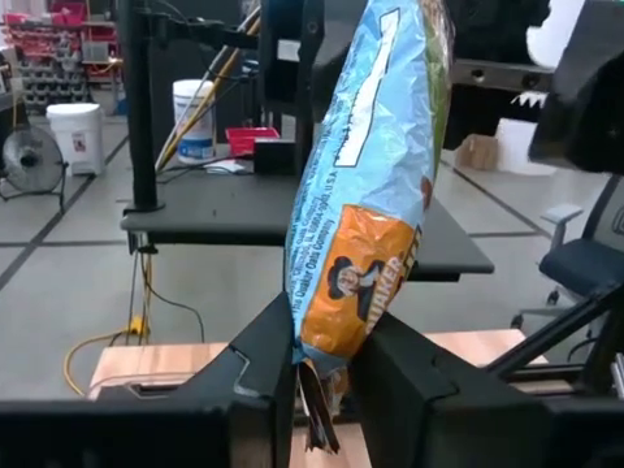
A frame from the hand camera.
how far between pixel (x=376, y=355) and pixel (x=508, y=196)
(in feet) Roughly is fine. 13
What's the distance from my viewpoint to pixel (x=95, y=316)? (in feet) Roughly is fine. 7
camera distance: pixel (x=242, y=311) less than pixel (x=157, y=376)? (Y/N) N
Camera distance of pixel (x=73, y=316)? (in feet) Roughly is fine. 7
For this image, is pixel (x=508, y=196) less than 16 ft away from the camera? (Y/N) Y
Say how much deeper pixel (x=199, y=118) sits than pixel (x=376, y=355). (in feet) Roughly is fine. 3
If I drew a straight line from pixel (x=73, y=316) to pixel (x=242, y=311), how long would it be? (in feet) Roughly is fine. 3
